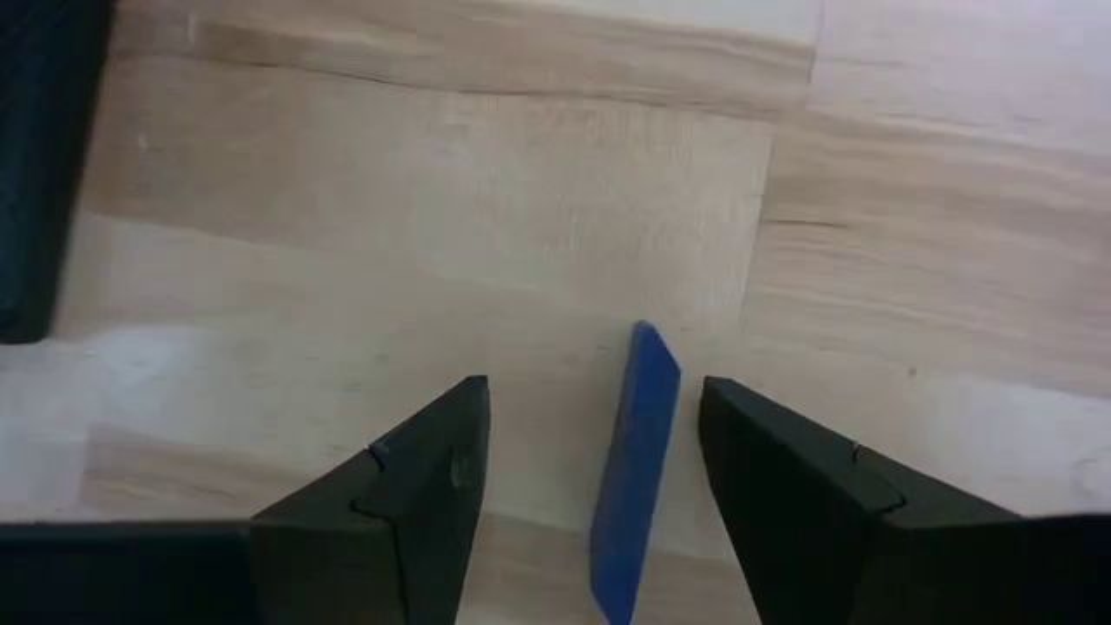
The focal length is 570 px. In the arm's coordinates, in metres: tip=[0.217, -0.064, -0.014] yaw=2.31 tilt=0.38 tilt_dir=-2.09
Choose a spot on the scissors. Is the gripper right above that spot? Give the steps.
Scissors: pixel (634, 459)
Where the gripper would land: (607, 403)
Gap right in the picture ≈ 0.005 m
Gap up in the picture ≈ -0.008 m
Picture right, in the arm's axes = (cos(yaw), sin(yaw)) = (cos(2.31), sin(2.31)) = (-0.674, 0.739)
Picture up, in the arm's axes = (-sin(yaw), cos(yaw)) = (-0.739, -0.674)
Move = gap right × picture right + gap up × picture up = 0.005 × (-0.674, 0.739) + (-0.008) × (-0.739, -0.674) = (0.003, 0.009) m
Target = tip + move = (0.217, -0.064) + (0.003, 0.009) = (0.220, -0.055) m
Distance to move = √(0.003² + 0.009²) = 0.009 m
Lined up (within 0.02 m)? 0.009 < 0.02, so yes
